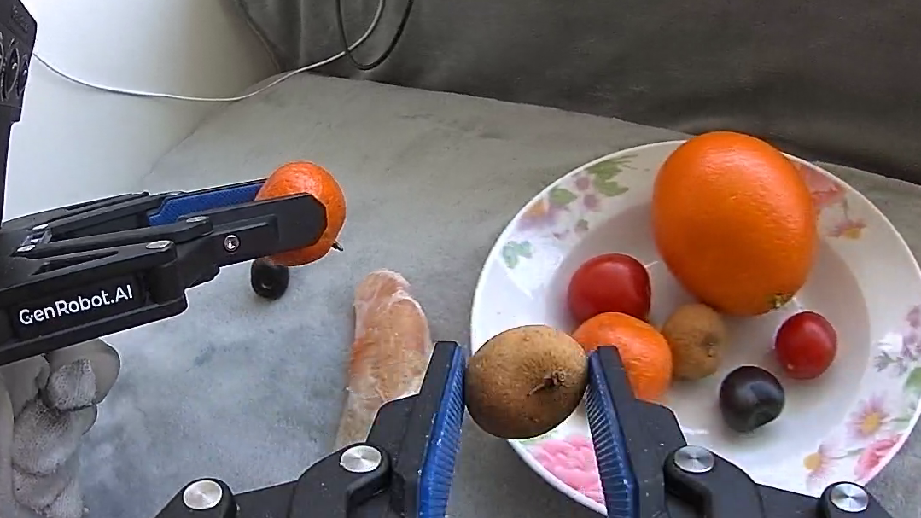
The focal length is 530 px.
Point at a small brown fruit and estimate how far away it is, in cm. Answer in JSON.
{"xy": [527, 394], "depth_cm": 10.6}
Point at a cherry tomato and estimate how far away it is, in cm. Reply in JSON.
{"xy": [805, 343], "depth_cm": 16.7}
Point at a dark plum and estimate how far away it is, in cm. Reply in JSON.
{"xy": [752, 398], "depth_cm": 15.9}
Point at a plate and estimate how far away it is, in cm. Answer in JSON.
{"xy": [901, 285], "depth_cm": 16.6}
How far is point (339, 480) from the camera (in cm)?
7.0
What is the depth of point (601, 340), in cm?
16.8
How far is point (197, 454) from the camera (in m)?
0.195
